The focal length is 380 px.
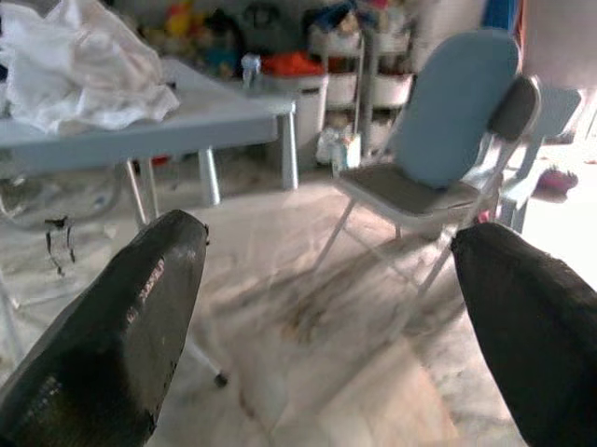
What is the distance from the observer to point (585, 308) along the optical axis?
0.062 m

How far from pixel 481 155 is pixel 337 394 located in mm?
800

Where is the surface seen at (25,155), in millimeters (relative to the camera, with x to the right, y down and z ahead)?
(-336, -80, 470)

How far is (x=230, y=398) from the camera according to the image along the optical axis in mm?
985

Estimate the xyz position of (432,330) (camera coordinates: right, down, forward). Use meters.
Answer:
(0.438, 0.355, 1.220)

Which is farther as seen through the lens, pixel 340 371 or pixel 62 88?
pixel 340 371

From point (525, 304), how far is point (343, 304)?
1.253m

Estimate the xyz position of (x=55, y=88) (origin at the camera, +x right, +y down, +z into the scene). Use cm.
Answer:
(-34.0, -18.6, 53.4)

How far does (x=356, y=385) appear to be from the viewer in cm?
102.8

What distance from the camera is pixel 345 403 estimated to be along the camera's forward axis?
3.217 feet

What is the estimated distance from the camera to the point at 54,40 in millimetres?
536

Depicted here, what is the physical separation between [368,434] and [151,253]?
1.012 m

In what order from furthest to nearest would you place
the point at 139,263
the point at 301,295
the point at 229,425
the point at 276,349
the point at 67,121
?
the point at 301,295 → the point at 276,349 → the point at 229,425 → the point at 67,121 → the point at 139,263

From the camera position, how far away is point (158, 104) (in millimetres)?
587

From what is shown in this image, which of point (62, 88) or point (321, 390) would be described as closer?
point (62, 88)

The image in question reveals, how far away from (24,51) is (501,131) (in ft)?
3.484

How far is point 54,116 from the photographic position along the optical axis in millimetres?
532

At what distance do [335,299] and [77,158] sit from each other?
0.990m

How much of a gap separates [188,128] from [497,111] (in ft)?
2.927

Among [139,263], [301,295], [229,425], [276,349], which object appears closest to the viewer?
[139,263]

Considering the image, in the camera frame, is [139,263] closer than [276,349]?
Yes

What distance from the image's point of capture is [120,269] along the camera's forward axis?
0.224 ft

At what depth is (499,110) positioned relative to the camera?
3.432ft
